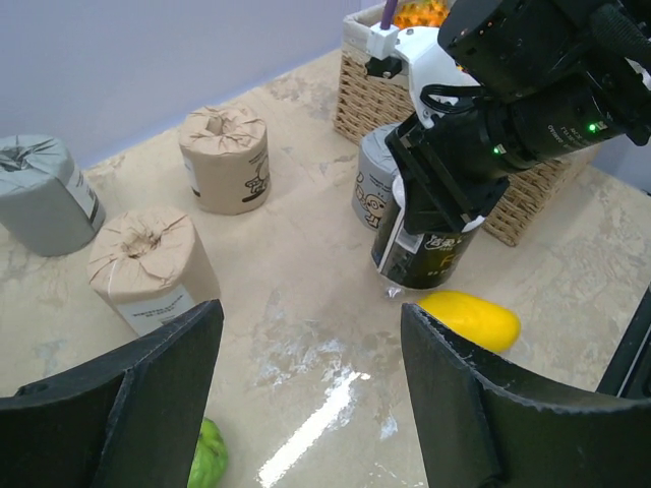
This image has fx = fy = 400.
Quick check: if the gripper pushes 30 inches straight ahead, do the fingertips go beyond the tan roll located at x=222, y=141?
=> Yes.
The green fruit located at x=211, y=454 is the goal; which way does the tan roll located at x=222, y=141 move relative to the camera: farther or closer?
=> Closer.
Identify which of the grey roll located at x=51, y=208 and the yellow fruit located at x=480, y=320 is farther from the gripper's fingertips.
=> The grey roll.
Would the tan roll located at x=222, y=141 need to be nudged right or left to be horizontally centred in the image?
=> Right.
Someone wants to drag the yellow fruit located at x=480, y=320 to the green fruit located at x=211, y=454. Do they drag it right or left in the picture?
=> Left.
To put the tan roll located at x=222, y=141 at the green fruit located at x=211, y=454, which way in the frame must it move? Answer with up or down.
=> Down.
